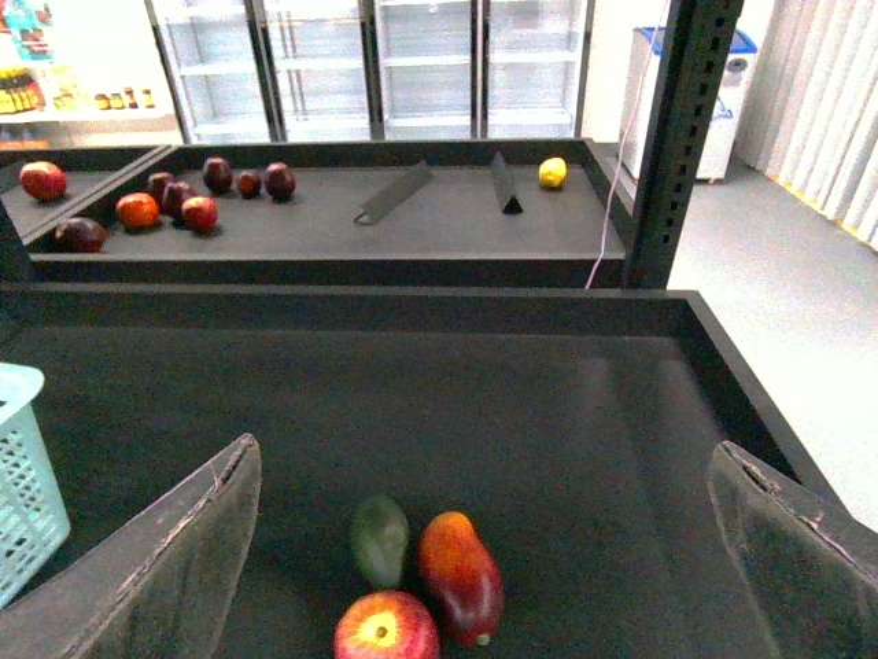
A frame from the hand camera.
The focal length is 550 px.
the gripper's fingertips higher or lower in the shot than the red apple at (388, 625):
higher
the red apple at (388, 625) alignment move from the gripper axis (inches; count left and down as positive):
[1.8, 12.6]
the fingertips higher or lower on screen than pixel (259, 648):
higher
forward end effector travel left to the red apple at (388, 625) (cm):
16.6
